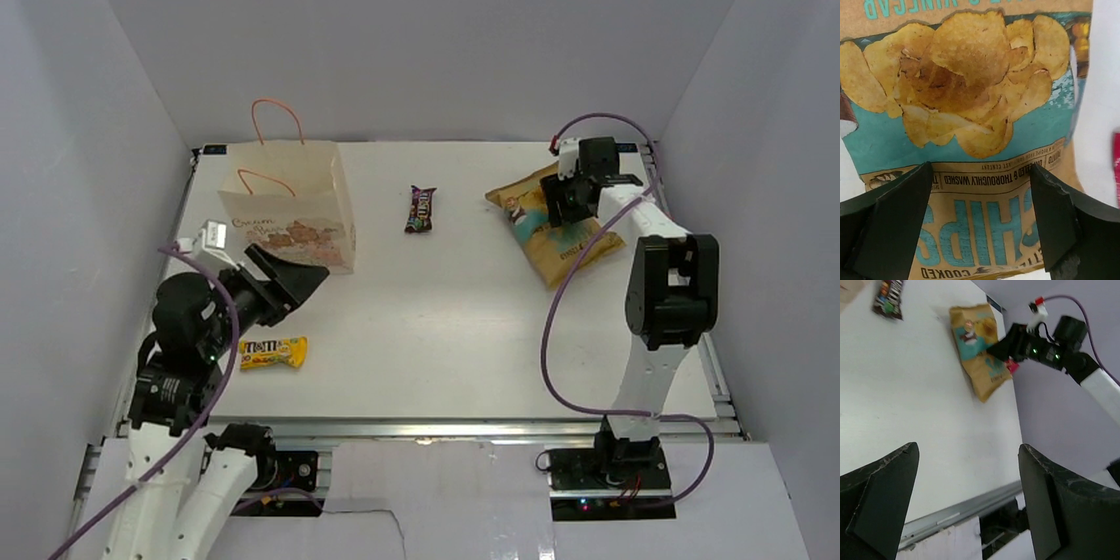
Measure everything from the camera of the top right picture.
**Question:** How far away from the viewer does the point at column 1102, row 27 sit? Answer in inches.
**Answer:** I'd say 8.1 inches.

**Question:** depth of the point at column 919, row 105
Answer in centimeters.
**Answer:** That's 12.7 centimeters.

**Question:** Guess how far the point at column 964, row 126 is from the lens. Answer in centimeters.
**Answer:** 12.7 centimeters or so.

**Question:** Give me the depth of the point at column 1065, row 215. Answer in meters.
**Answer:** Somewhere near 0.078 meters.

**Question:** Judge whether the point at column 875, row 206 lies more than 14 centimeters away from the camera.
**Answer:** No.

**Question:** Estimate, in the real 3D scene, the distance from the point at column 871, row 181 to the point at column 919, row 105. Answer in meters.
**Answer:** approx 0.060 meters

